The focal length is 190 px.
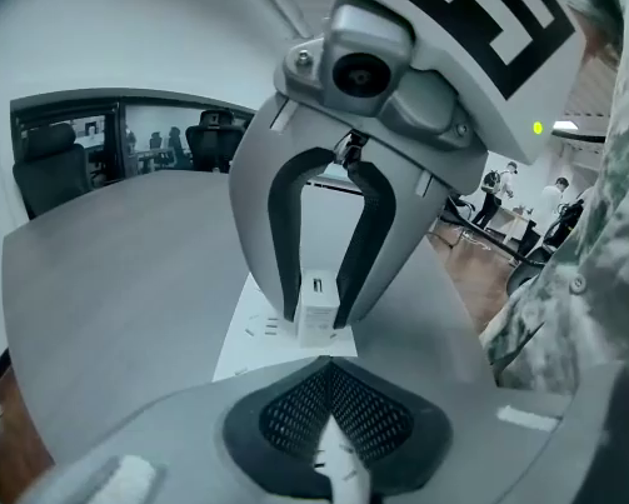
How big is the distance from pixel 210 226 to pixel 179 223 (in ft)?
0.20

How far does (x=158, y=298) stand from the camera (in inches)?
5.72

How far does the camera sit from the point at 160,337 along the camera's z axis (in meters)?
0.11

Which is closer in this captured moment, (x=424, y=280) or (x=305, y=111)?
(x=305, y=111)

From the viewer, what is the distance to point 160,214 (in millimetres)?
312

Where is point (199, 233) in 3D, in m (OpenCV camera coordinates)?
(-0.173, -0.030, 0.263)

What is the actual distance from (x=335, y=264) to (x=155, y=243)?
25.3 cm

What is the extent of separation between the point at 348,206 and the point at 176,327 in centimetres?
44.8

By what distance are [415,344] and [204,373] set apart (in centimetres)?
16.5

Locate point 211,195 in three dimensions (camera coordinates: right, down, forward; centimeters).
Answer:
(-25.7, -14.4, 44.1)

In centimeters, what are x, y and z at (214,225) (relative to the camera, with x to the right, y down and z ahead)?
(-16.3, -4.4, 29.0)

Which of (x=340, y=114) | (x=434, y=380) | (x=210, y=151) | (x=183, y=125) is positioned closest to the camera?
(x=340, y=114)

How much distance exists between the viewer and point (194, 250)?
0.22 meters

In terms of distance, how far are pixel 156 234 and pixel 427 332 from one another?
37.5 centimetres

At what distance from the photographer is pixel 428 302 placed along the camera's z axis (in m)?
0.19

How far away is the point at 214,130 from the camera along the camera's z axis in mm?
1279

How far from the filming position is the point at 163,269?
18.1 cm

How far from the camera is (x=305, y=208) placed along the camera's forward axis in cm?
42.6

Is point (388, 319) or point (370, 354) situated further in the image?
point (388, 319)

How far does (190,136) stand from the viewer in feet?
4.15

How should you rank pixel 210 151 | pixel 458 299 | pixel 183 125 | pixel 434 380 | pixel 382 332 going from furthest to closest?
1. pixel 183 125
2. pixel 210 151
3. pixel 458 299
4. pixel 382 332
5. pixel 434 380

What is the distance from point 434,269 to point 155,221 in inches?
18.75

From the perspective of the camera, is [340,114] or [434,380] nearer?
[340,114]
